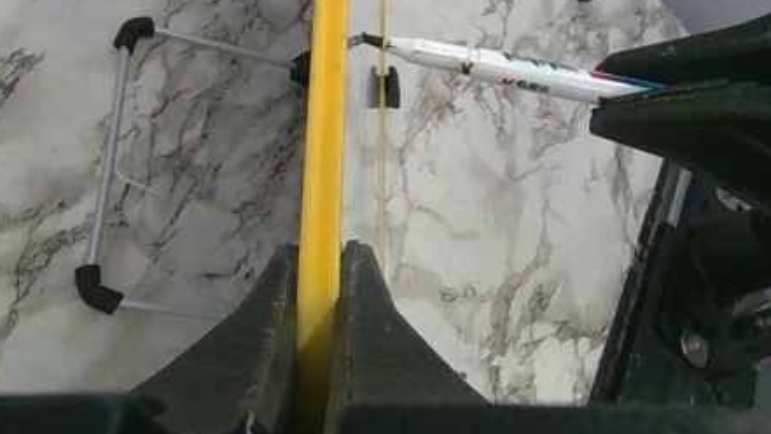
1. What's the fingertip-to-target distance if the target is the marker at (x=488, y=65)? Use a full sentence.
The separation between the fingertips and the marker at (x=488, y=65) measures 10.5 cm.
